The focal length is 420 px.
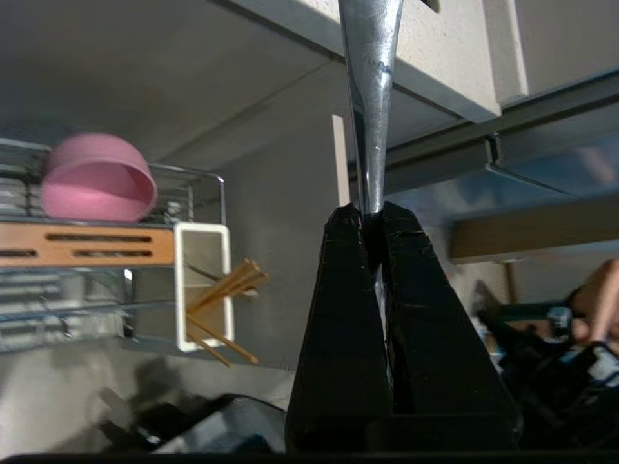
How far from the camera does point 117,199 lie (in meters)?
0.544

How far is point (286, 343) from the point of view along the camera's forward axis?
543 mm

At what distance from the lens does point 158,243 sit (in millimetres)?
564

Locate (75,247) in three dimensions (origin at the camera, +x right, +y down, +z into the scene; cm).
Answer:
(-27.3, 1.8, 50.2)

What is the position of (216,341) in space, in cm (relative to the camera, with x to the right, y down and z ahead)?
(-13.1, 15.4, 59.6)

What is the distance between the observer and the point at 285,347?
1.782 feet

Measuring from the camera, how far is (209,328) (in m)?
0.601

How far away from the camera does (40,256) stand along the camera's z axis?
0.477 metres

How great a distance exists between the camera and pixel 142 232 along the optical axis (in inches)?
21.70

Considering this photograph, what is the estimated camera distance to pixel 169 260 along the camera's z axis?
0.572 meters

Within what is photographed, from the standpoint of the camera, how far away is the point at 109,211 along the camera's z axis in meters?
0.540
